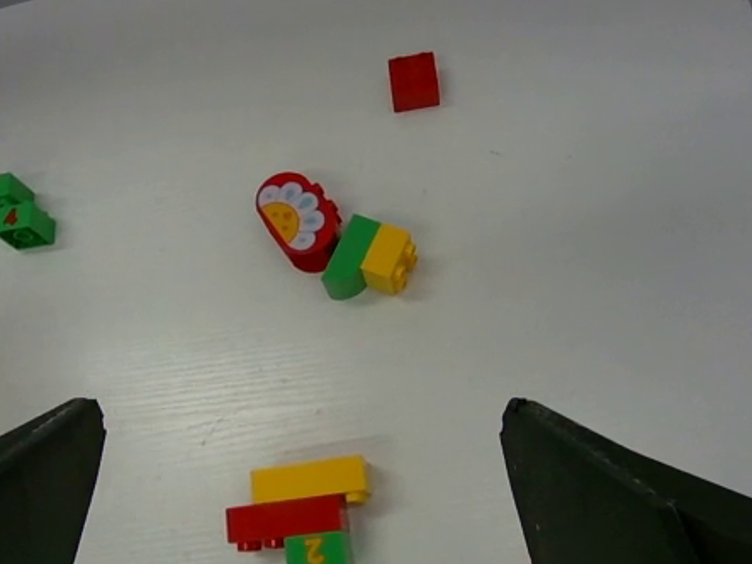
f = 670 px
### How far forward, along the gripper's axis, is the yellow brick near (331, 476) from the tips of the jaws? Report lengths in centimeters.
9.2 centimeters forward.

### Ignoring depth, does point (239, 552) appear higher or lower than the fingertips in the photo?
In the photo, point (239, 552) appears lower than the fingertips.

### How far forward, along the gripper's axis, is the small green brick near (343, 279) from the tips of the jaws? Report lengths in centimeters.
20.0 centimeters forward.

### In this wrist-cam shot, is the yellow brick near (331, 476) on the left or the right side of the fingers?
I'm going with right.

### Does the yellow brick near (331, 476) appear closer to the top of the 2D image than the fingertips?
No.

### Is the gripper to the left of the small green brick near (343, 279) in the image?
yes

